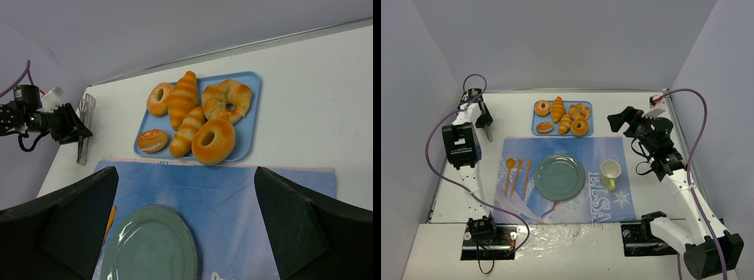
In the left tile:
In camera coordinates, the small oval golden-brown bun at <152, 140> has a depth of 54 cm.
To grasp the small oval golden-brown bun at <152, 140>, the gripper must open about 8 cm.
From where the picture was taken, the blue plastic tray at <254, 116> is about 47 cm away.
